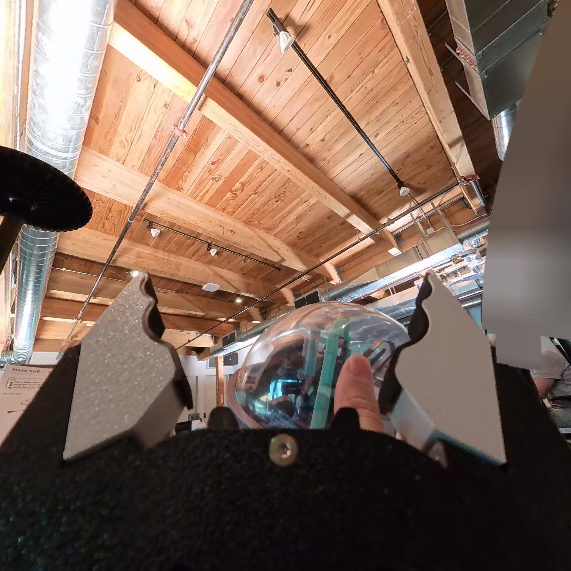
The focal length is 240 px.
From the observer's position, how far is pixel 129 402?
0.062 meters

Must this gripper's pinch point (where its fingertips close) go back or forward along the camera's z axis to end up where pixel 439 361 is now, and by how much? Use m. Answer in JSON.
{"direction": "back", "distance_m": 0.079}

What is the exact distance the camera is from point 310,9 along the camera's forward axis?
1684mm

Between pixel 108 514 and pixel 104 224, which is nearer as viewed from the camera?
pixel 108 514

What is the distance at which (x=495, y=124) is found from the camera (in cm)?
190.9

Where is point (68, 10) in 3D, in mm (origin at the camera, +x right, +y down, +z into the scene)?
(-933, -1184, 1030)

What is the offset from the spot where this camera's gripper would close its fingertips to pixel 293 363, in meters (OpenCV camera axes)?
(0.005, 0.065, 0.004)

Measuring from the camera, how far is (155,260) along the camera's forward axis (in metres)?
3.673

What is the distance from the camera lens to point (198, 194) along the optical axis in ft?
9.621

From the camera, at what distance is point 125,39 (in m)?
1.420

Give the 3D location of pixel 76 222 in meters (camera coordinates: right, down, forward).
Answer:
(-0.937, -0.281, 1.075)

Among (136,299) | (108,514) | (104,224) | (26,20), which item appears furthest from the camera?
(104,224)

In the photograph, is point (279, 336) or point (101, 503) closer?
point (101, 503)

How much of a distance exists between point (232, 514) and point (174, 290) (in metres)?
5.464

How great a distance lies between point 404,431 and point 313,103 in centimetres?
277.5

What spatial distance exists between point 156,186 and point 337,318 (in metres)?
3.090

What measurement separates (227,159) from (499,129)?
8.022 ft

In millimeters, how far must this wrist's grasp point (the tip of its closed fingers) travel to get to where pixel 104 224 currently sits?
3893

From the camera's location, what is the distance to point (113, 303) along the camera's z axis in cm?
9.8

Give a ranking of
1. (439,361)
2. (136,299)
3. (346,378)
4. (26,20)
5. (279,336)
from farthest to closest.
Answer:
(26,20) → (279,336) → (346,378) → (136,299) → (439,361)

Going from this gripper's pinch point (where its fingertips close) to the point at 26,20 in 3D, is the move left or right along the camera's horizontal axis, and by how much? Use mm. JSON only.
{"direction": "left", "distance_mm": 1358}

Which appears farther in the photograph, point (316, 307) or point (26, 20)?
point (26, 20)

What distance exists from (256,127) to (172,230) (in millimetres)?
1914

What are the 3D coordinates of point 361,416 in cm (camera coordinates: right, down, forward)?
(3.3, 5.6, 10.3)

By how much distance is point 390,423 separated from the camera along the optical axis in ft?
0.406

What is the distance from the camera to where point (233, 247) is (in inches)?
158.65

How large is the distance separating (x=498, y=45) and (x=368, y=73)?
3.273 feet
